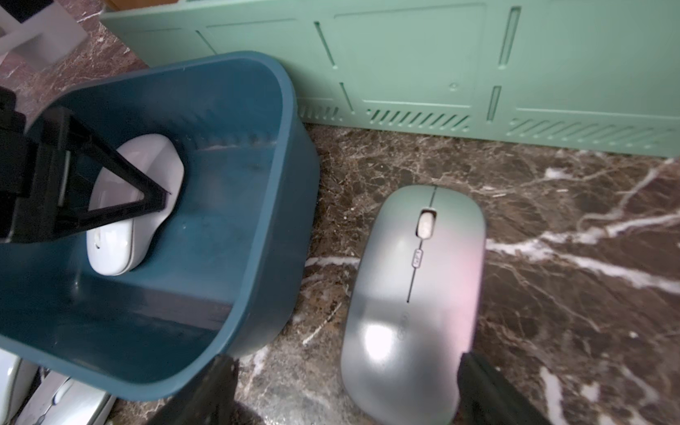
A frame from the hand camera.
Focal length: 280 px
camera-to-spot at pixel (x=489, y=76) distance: 123 mm.
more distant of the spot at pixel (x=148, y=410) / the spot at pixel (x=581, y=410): The spot at pixel (x=148, y=410).
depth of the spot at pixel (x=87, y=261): 235 mm.
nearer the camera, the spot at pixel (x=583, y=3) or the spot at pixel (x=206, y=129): The spot at pixel (x=583, y=3).
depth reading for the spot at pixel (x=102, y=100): 214 mm.
